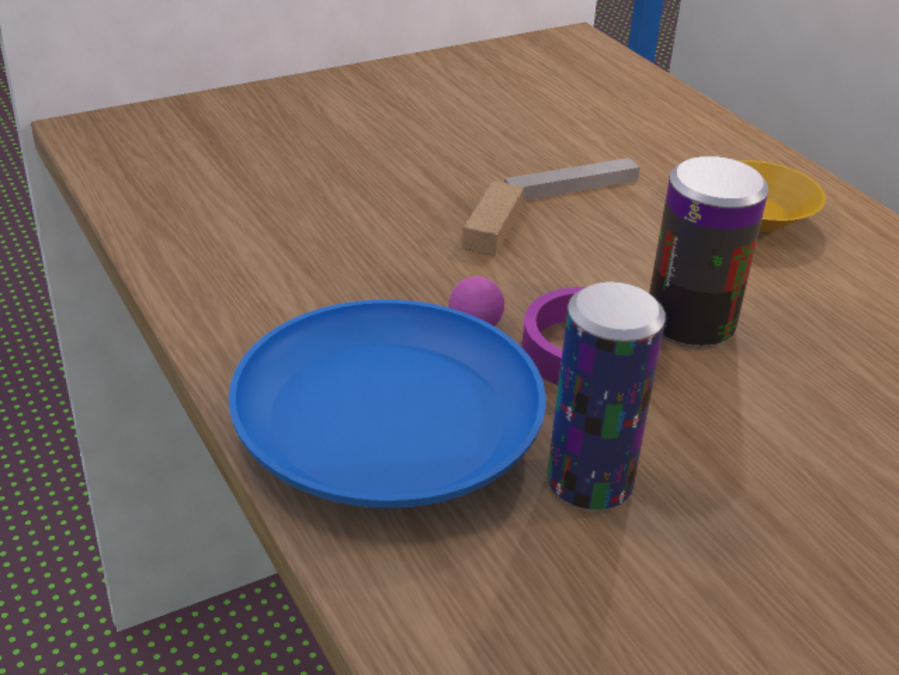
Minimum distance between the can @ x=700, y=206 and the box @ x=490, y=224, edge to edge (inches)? 5.1
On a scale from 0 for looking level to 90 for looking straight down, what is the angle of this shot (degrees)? 36
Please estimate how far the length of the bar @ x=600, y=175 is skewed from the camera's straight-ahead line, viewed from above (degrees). 66
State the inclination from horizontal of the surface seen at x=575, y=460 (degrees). 90
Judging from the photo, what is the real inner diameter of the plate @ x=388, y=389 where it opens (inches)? 7.5
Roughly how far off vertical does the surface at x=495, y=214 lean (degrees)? 90
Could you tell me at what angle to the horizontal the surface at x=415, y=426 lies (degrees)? 0
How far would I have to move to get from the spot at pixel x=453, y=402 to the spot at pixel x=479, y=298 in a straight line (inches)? 3.4
